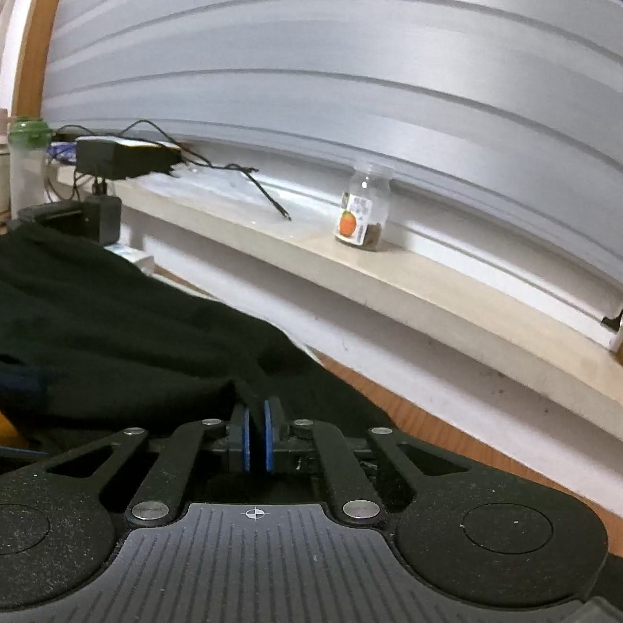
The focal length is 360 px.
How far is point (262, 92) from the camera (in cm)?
39.1
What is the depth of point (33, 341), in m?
0.237
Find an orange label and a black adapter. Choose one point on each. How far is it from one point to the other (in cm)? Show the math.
Orange label: pixel (364, 215), depth ≈ 31.4 cm
Black adapter: pixel (120, 155), depth ≈ 45.3 cm
Gap in the image plane ≈ 33.2 cm
Depth gap = 45.3 - 31.4 = 13.9 cm
Distance = sqrt(gap in the image plane^2 + depth gap^2) = sqrt(33.2^2 + 13.9^2) = 36.0 cm
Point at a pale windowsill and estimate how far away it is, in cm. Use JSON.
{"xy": [417, 287], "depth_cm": 26.9}
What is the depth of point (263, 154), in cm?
43.1
